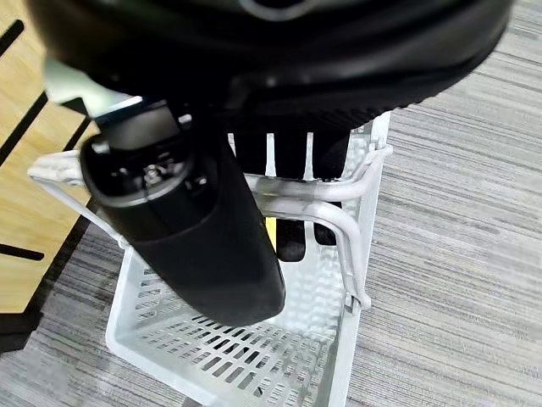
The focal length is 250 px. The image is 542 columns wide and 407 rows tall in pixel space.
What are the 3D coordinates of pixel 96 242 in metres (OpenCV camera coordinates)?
(-0.436, 0.079, 0.638)

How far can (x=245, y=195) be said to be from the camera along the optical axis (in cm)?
7.8

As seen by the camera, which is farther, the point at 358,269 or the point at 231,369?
the point at 231,369

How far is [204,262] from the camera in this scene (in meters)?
0.077

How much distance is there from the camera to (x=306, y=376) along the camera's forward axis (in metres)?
0.320

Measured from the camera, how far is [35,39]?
0.399m

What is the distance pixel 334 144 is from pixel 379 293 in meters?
0.550

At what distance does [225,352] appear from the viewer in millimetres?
302

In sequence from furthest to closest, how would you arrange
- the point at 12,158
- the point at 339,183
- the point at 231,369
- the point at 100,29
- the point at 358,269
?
the point at 12,158, the point at 231,369, the point at 358,269, the point at 339,183, the point at 100,29

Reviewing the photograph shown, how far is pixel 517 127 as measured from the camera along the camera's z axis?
0.702 meters

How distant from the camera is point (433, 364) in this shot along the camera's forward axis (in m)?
0.516

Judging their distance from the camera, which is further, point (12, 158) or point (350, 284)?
point (12, 158)

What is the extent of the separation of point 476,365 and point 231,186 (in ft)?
2.270

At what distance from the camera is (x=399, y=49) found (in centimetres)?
4.6

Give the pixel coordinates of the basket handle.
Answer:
[330,213]

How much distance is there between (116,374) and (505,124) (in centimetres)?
115.8

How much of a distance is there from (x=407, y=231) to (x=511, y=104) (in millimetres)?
526

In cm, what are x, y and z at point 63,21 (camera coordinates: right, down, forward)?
(-3.5, -3.2, 4.2)
